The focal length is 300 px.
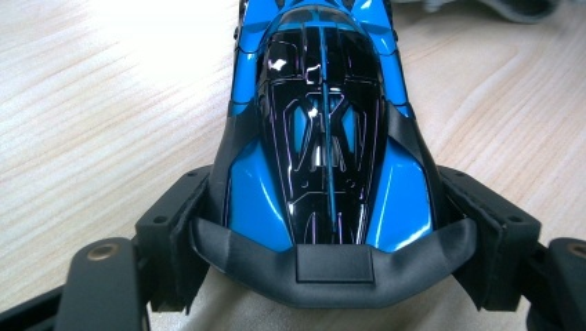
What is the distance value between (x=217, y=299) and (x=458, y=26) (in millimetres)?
177

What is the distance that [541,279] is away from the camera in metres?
0.055

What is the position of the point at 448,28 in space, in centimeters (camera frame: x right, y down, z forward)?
(8.4, -7.5, 16.2)

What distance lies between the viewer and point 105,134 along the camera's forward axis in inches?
4.93

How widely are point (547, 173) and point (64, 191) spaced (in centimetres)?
18.7

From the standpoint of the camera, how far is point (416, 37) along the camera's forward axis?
157 mm

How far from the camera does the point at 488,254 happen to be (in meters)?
0.062

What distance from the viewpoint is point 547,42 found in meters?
0.156

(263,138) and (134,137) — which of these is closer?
(263,138)

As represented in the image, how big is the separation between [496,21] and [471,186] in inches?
5.59

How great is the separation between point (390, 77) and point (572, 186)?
3.37 inches

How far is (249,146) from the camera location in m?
0.079

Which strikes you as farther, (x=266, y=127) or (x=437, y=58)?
(x=437, y=58)

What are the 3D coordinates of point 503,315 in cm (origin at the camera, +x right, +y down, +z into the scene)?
(6.0, 4.3, 8.5)

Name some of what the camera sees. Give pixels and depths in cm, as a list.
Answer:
- car (321, 130): 7.7 cm

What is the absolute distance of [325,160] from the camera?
0.074 m

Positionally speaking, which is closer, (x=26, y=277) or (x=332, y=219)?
(x=332, y=219)

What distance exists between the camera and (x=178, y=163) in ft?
0.389
